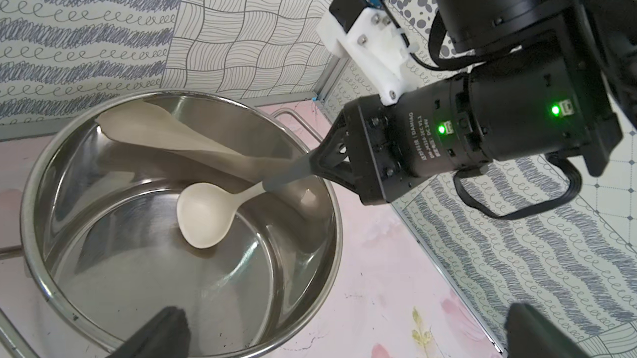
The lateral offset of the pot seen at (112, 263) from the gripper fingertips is 262 millimeters to the left.
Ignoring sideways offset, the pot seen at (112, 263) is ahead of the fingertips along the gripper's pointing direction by 211 millimeters.
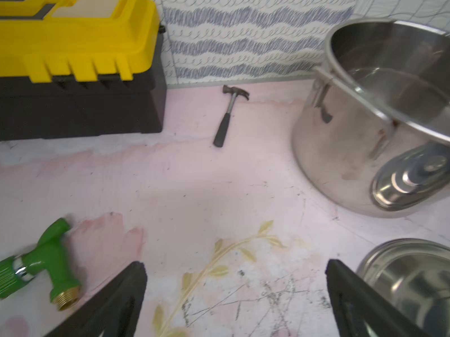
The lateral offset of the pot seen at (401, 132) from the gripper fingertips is 154 millimeters to the right.
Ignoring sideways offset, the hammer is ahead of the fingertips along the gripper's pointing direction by 397 millimeters.
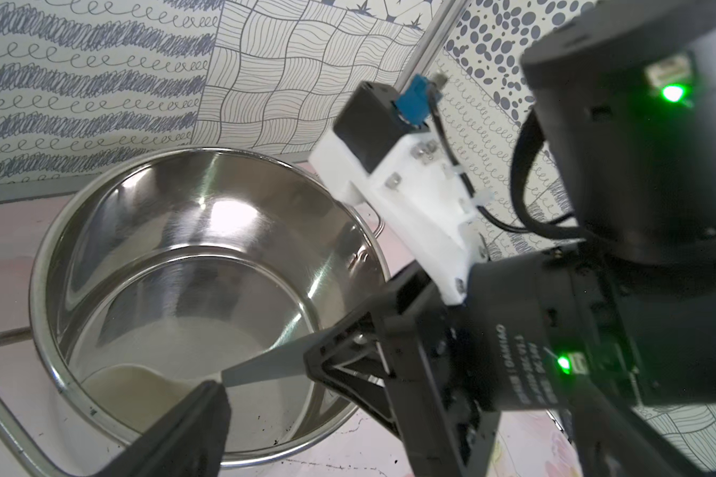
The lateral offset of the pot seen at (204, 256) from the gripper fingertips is 239 millimeters to the left.
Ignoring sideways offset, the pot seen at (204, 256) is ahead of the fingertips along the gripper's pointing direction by 301 millimeters.
